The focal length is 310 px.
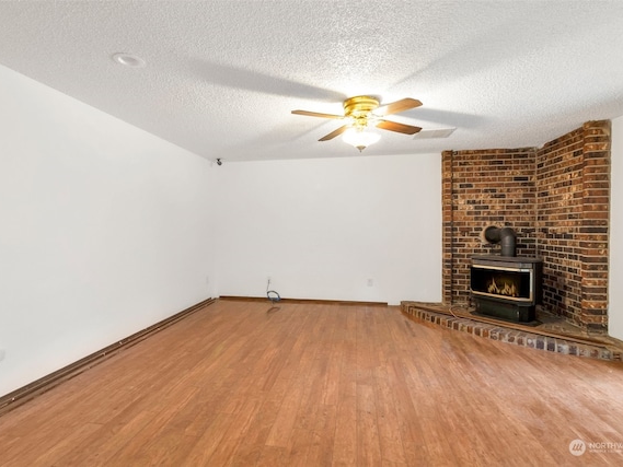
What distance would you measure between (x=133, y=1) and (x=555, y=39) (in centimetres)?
224

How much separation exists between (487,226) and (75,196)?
4.91 m

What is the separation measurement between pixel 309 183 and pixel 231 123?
200 cm

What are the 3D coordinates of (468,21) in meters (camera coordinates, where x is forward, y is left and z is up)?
(1.61, -0.80, 1.09)

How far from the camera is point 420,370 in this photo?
8.70 feet

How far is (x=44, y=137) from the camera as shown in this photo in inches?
90.4

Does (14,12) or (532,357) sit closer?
(14,12)

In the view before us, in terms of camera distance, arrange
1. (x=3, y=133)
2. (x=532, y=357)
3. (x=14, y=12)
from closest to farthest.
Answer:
(x=14, y=12) → (x=3, y=133) → (x=532, y=357)

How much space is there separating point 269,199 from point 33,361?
137 inches

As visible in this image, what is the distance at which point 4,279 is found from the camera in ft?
6.64

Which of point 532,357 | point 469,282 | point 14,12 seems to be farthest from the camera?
point 469,282

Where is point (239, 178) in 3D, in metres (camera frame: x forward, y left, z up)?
(5.12, 1.22, 0.91)

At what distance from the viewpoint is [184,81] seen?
7.27 ft

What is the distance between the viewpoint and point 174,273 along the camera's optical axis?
13.3ft

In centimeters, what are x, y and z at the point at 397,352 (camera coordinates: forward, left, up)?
(302, -83, -116)

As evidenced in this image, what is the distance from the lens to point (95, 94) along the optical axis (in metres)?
2.46

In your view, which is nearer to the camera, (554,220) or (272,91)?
(272,91)

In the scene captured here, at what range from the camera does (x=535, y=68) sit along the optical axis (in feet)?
6.93

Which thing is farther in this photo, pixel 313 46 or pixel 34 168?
pixel 34 168

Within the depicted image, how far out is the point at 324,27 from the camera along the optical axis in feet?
5.34

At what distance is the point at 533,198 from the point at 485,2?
3701 millimetres

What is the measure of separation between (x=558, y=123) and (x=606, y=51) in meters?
1.55

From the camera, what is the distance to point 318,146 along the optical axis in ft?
13.5
